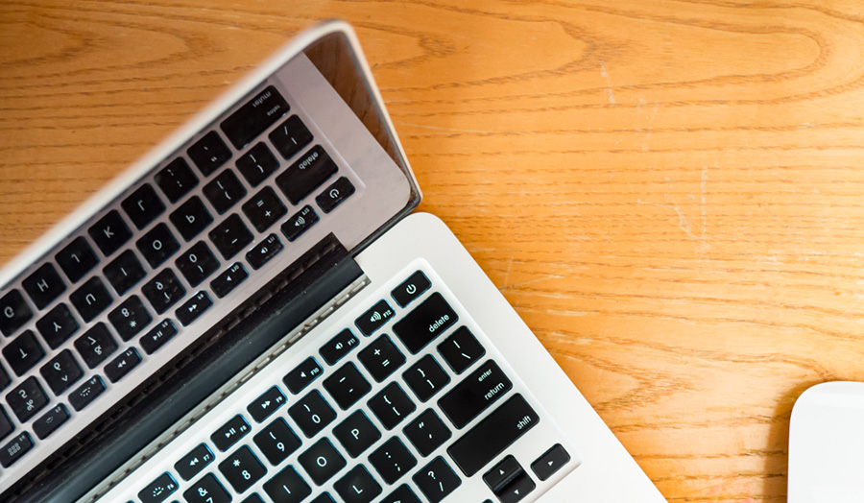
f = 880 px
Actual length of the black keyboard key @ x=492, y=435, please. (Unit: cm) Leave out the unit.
4.0
